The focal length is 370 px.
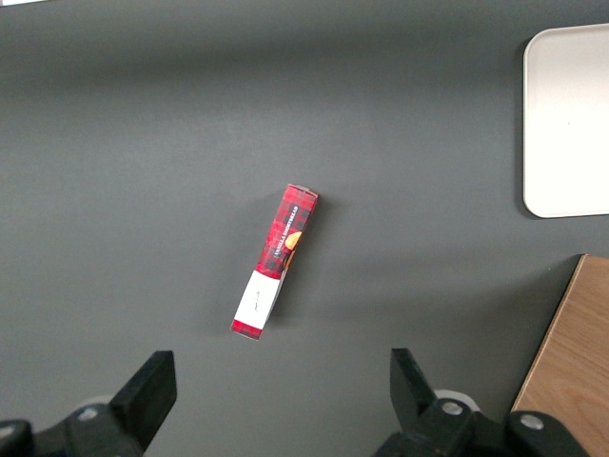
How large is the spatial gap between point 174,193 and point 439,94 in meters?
0.417

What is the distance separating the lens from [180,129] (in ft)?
1.796

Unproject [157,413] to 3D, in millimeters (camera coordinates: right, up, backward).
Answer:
(-51, -61, -124)

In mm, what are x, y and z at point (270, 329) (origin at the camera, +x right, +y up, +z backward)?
(-58, -153, -587)

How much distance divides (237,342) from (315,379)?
140 mm

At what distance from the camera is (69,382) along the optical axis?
610mm

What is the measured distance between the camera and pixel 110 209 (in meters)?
0.567

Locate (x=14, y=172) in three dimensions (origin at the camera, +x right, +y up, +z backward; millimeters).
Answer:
(-449, 93, -563)

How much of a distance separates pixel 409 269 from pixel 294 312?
190 millimetres

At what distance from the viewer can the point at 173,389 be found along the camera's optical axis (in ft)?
0.463

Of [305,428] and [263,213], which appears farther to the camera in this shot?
[305,428]

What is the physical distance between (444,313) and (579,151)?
308 millimetres

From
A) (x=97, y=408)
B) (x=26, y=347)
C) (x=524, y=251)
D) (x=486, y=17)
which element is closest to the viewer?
(x=97, y=408)

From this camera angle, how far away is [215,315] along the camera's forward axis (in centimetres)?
58.7

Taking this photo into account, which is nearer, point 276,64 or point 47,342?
point 276,64

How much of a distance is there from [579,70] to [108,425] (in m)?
0.670

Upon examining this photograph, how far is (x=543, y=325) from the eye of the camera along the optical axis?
1.868 feet

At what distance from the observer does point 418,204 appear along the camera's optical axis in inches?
21.68

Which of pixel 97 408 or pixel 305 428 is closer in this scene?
pixel 97 408

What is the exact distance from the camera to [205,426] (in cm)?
61.6

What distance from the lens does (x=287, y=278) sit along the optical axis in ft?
1.887

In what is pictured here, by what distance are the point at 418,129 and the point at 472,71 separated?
108 mm

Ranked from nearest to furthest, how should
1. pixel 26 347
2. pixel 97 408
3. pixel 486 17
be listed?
pixel 97 408
pixel 486 17
pixel 26 347
